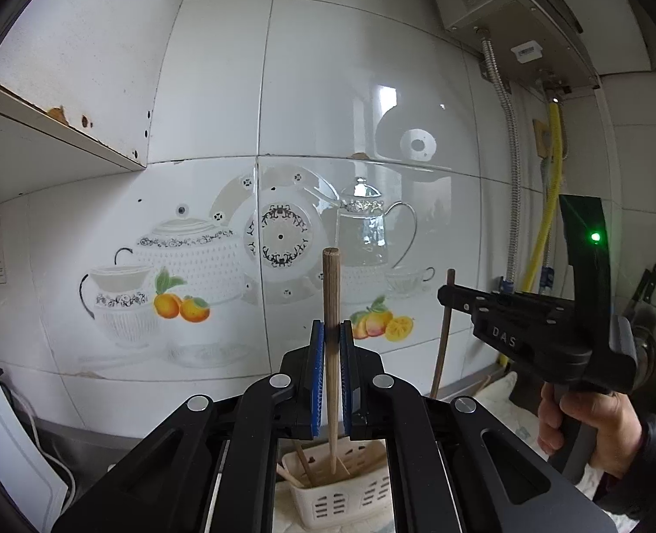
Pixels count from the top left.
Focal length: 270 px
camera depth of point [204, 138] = 23 centimeters
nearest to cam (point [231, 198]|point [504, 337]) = point [504, 337]
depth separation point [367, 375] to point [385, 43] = 19 centimeters
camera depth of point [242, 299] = 28 centimeters
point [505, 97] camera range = 27 centimeters
